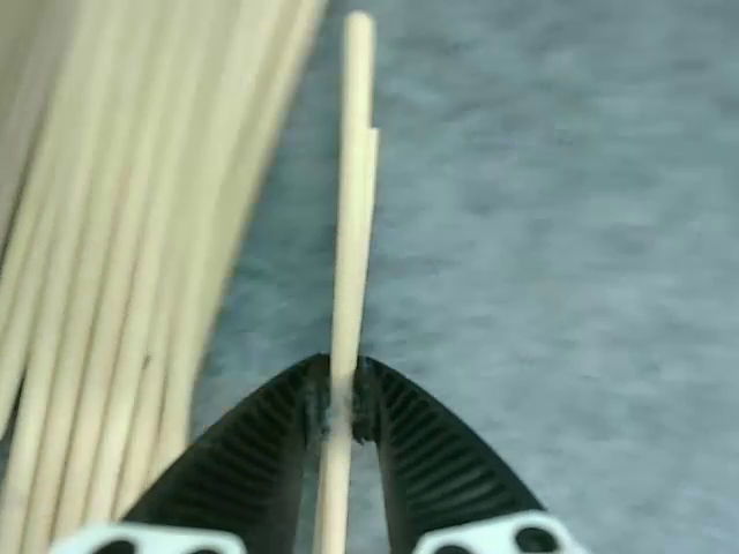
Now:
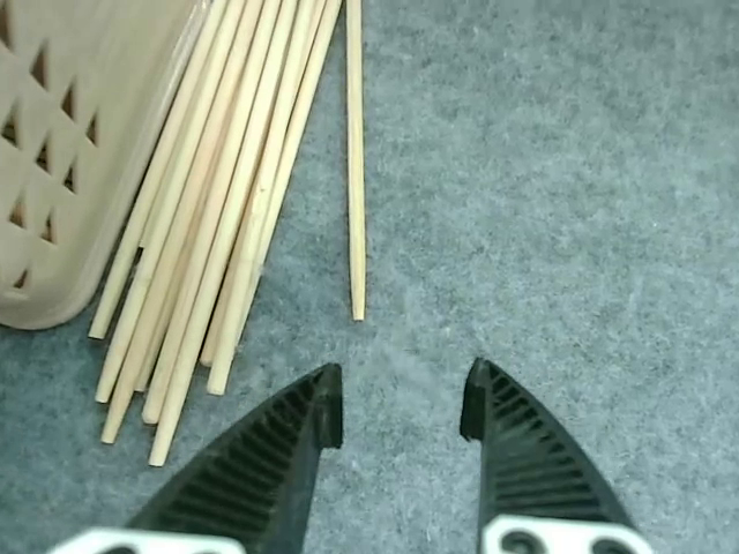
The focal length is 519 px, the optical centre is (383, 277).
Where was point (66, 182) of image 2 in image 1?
out of view
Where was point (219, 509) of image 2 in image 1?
on the gripper
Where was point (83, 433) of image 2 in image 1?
out of view
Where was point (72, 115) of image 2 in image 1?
out of view
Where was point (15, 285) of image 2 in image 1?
out of view
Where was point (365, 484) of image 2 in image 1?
out of view
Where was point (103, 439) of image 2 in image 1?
out of view
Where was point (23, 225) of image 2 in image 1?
out of view
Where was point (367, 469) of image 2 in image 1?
out of view
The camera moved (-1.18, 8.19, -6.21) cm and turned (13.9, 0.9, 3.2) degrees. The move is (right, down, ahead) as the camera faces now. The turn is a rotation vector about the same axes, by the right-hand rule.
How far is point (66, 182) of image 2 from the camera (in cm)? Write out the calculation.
Same point in image 1: out of view, so can't triangulate
Depth ≈ 15.0 cm
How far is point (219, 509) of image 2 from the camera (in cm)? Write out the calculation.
Same point in image 1: it moves with the camera, so can't triangulate
Depth ≈ 8.3 cm
